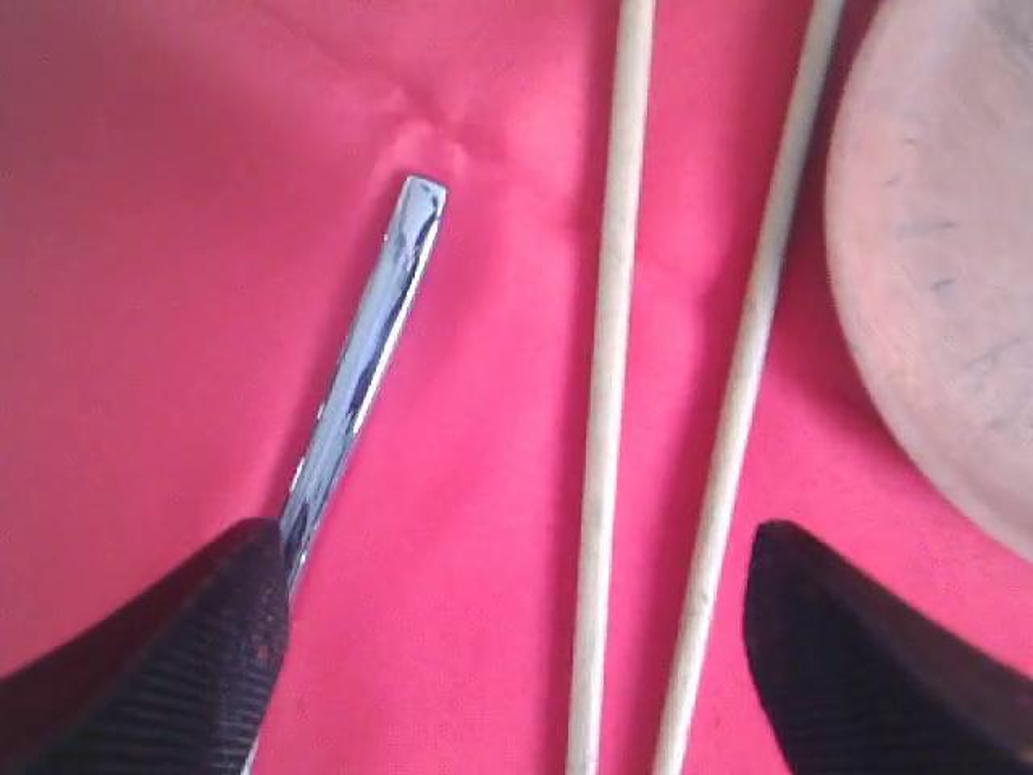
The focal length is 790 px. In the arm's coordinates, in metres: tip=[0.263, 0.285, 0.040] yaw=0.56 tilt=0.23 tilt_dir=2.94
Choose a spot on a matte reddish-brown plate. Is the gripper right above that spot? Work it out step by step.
Matte reddish-brown plate: at (953, 259)
Spot straight below the gripper: (557, 464)
Offset right in the picture ~ 0.072 m
Offset up in the picture ~ 0.047 m
Picture right, in the arm's axes = (cos(yaw), sin(yaw)) = (cos(0.56), sin(0.56)) = (0.847, 0.531)
Picture up, in the arm's axes = (-sin(yaw), cos(yaw)) = (-0.531, 0.847)
Move = offset right * picture right + offset up * picture up = 0.072 * (0.847, 0.531) + 0.047 * (-0.531, 0.847) = (0.036, 0.078) m
New position = tip + move = (0.263, 0.285) + (0.036, 0.078) = (0.299, 0.363) m
Length of the move = sqrt(0.036**2 + 0.078**2) = 0.086 m
Lined up (within 0.02 m)? 0.086 >= 0.02, so no
